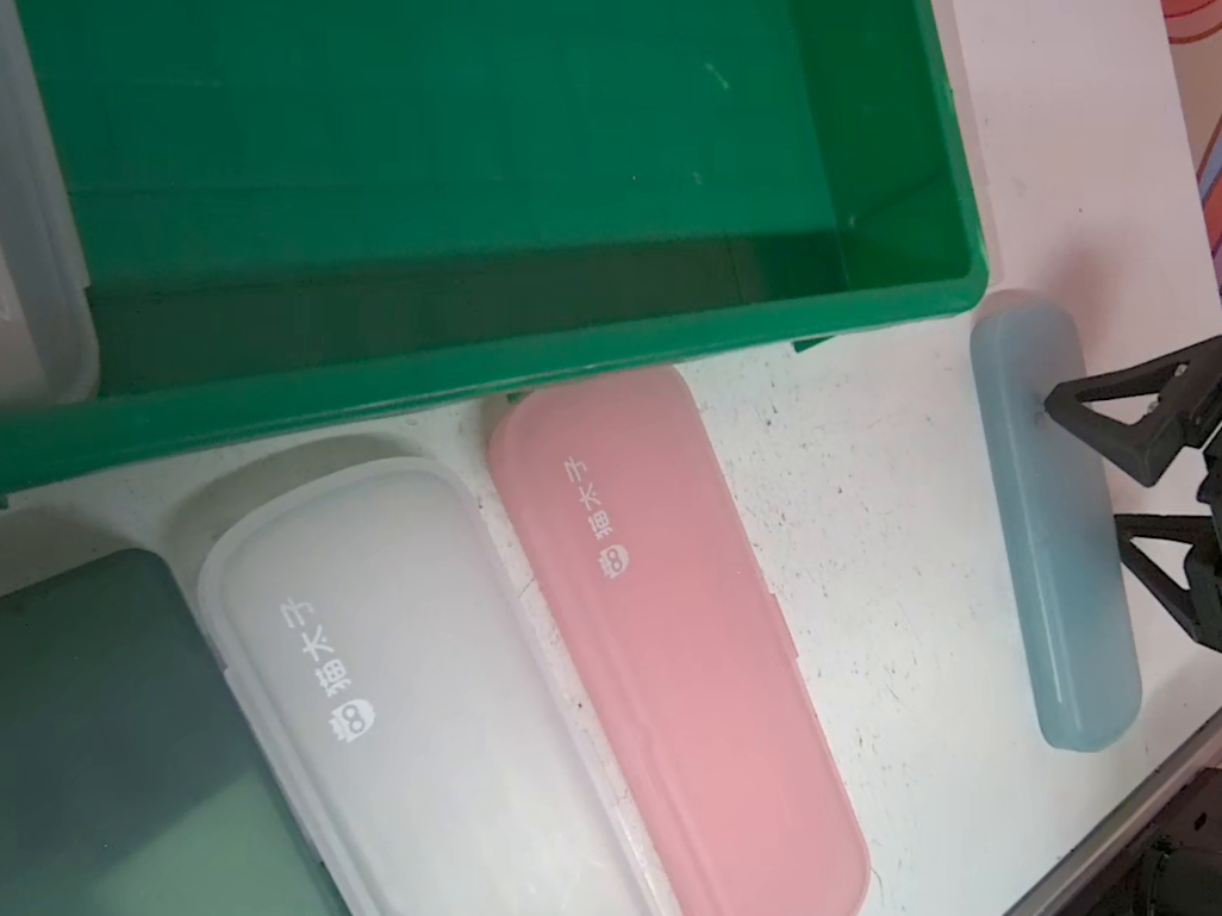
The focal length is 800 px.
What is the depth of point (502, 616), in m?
0.236
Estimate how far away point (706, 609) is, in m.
0.277
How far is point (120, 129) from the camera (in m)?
0.202
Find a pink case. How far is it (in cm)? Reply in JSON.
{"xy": [603, 460], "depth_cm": 26.0}
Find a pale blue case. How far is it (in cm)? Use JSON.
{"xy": [1048, 475], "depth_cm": 40.5}
